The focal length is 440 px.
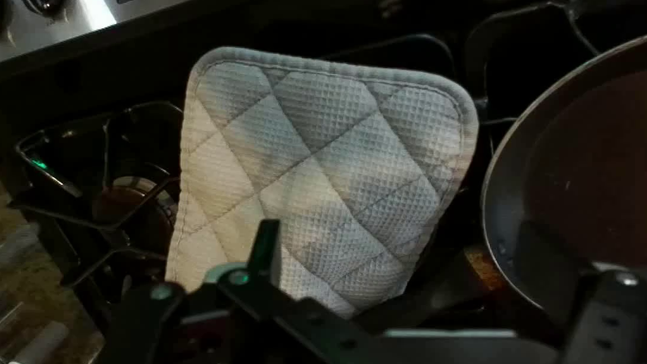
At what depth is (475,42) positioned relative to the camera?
30.5 cm

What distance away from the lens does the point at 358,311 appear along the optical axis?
0.340m

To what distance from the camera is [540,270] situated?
0.144 meters

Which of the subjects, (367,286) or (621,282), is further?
(367,286)

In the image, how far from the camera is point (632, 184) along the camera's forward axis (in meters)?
0.294

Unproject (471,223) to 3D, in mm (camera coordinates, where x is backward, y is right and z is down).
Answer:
(-354, 119, 33)

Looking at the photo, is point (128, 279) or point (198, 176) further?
point (128, 279)

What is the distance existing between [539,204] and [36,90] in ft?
1.503

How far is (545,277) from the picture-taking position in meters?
0.140

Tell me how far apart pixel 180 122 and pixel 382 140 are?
0.202m

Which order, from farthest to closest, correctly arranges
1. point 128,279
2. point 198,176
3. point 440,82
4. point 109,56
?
point 128,279 → point 109,56 → point 198,176 → point 440,82

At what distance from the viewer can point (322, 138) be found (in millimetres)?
279

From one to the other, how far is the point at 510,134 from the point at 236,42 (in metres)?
0.224

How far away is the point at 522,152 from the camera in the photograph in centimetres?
27.9

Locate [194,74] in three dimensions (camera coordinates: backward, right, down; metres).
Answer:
(-0.305, -0.090, -0.075)

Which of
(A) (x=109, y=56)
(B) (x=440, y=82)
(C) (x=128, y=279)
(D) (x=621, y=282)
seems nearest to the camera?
(D) (x=621, y=282)

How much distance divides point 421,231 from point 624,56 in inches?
5.98

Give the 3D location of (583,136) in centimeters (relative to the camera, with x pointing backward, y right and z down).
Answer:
(-28.3, 16.5, -2.9)

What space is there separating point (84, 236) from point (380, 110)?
372mm

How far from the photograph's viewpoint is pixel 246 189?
0.301m

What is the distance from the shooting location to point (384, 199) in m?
0.278

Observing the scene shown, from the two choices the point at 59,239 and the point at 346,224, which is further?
the point at 59,239

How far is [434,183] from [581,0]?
0.466 feet
